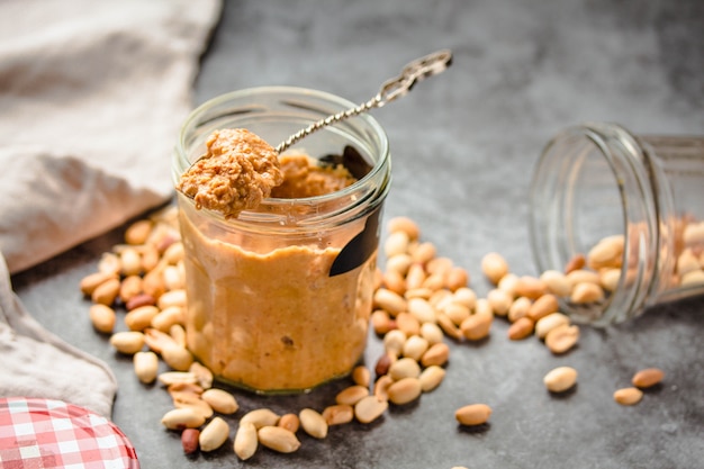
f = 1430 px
Now determine: the empty glass jar at (x=622, y=217) or the peanut at (x=182, y=418), which is farther from the camera? the empty glass jar
i need the depth for point (x=227, y=149)
A rough figure will do. about 48 centimeters
what depth is point (x=92, y=269) at
A rough figure will do. about 58 centimeters
what's the real distance point (x=558, y=380) to the peanut at (x=182, y=418)
A rough figure will do. about 14 centimeters
Is point (x=558, y=380) more than 100 centimeters from where the picture was taken? Return a boolean. false
distance camera point (x=666, y=370)
A rough figure will do. about 55 centimeters
